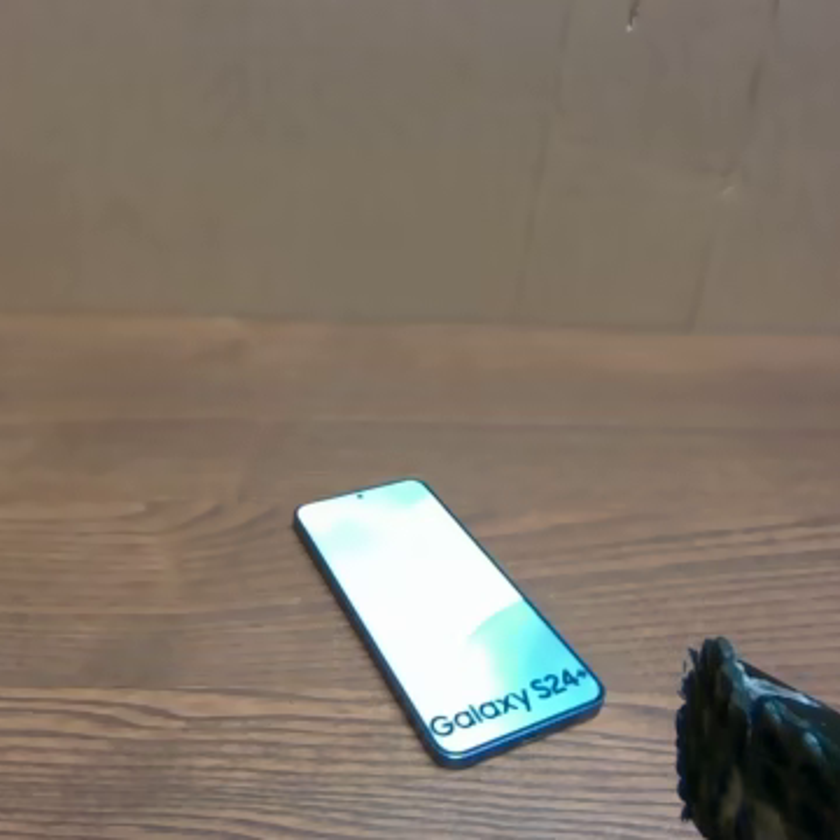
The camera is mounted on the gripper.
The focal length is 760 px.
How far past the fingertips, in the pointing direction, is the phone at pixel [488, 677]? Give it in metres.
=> 0.150
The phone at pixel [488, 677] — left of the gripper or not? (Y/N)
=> N.
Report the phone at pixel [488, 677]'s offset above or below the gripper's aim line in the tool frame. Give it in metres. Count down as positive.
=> 0.147
